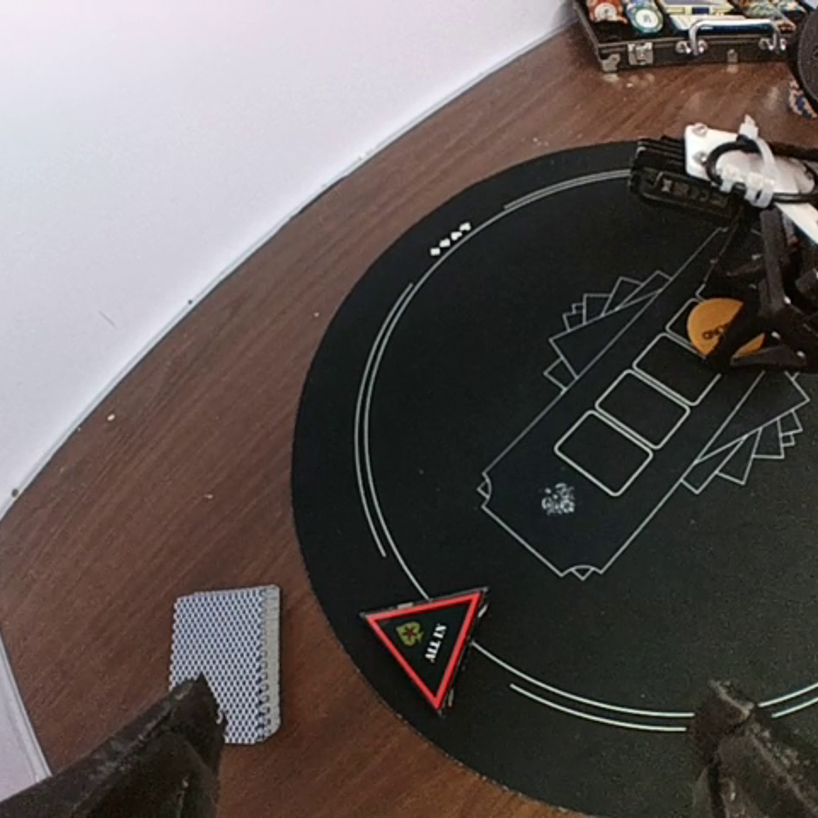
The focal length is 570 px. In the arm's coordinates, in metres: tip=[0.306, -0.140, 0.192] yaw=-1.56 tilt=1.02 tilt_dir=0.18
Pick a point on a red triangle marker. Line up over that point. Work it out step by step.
Red triangle marker: pixel (423, 634)
Spot straight below the gripper: (555, 742)
Gap right in the image ≈ -0.062 m
Gap up in the image ≈ 0.056 m
Image right, in the arm's axes = (cos(yaw), sin(yaw)) = (cos(-1.56), sin(-1.56)) = (0.011, -1.000)
Image up, in the arm's axes = (-sin(yaw), cos(yaw)) = (1.000, 0.011)
Move = gap right × image right + gap up × image up = -0.062 × (0.011, -1.000) + 0.056 × (1.000, 0.011) = (0.055, 0.063) m
Goal = tip + move = (0.306, -0.140) + (0.055, 0.063) = (0.361, -0.077) m
Length of the move = √(0.055² + 0.063²) = 0.084 m
Lined up before the move (within 0.02 m)? 0.084 ≥ 0.02, so no
